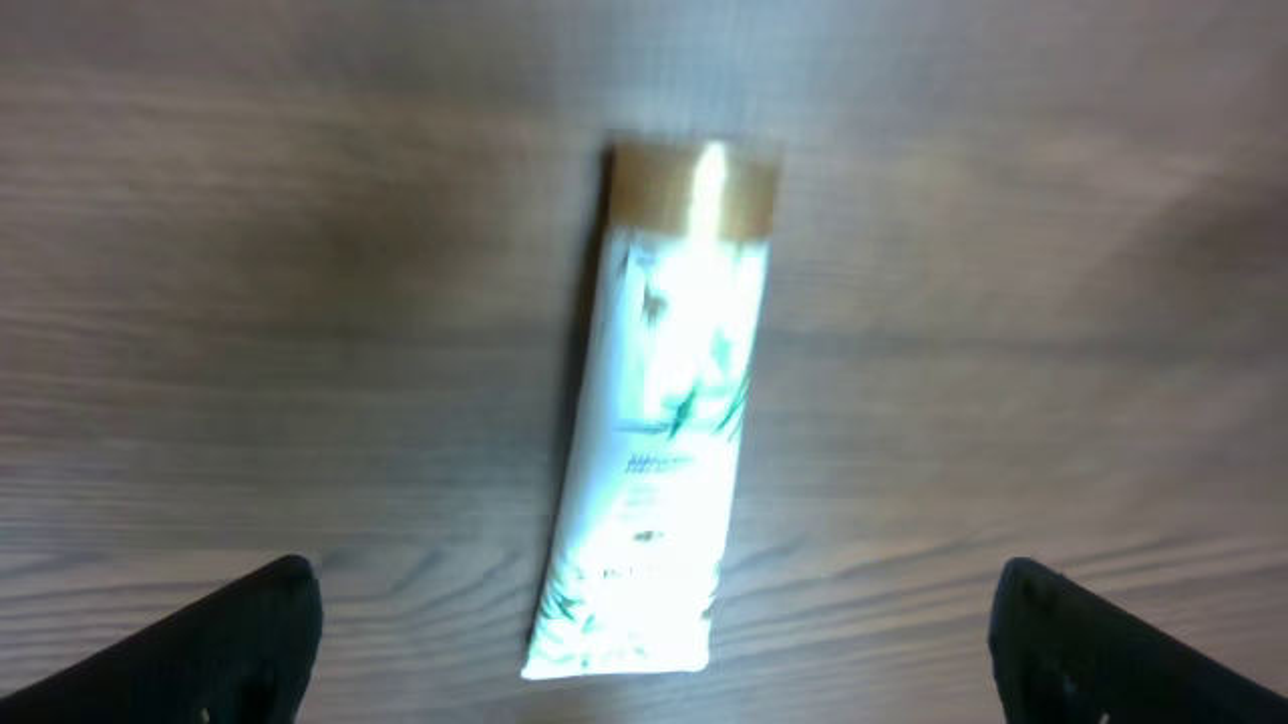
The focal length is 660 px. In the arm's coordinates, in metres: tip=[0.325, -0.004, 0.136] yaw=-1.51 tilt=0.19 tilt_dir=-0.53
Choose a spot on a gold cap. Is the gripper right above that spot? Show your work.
Gold cap: at (695, 190)
Spot straight below the gripper: (607, 382)
Error right in the image ≈ 0.022 m
Error up in the image ≈ 0.054 m
Image right, in the arm's axes = (cos(yaw), sin(yaw)) = (cos(-1.51), sin(-1.51)) = (0.061, -0.998)
Image up, in the arm's axes = (-sin(yaw), cos(yaw)) = (0.998, 0.061)
Move = error right · image right + error up · image up = 0.022 · (0.061, -0.998) + 0.054 · (0.998, 0.061) = (0.055, -0.019) m
Target = tip + move = (0.325, -0.004) + (0.055, -0.019) = (0.380, -0.023) m
Distance to move = √(0.055² + (-0.019)²) = 0.058 m
Lined up (within 0.02 m)? 0.058 ≥ 0.02, so no
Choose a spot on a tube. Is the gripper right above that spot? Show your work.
Tube: at (640, 529)
Spot straight below the gripper: (607, 382)
Error right in the image ≈ 0.011 m
Error up in the image ≈ -0.053 m
Image right, in the arm's axes = (cos(yaw), sin(yaw)) = (cos(-1.51), sin(-1.51)) = (0.061, -0.998)
Image up, in the arm's axes = (-sin(yaw), cos(yaw)) = (0.998, 0.061)
Move = error right · image right + error up · image up = 0.011 · (0.061, -0.998) + (-0.053) · (0.998, 0.061) = (-0.052, -0.014) m
Target = tip + move = (0.325, -0.004) + (-0.052, -0.014) = (0.273, -0.018) m
Distance to move = √((-0.052)² + (-0.014)²) = 0.054 m
Lined up (within 0.02 m)? 0.054 ≥ 0.02, so no
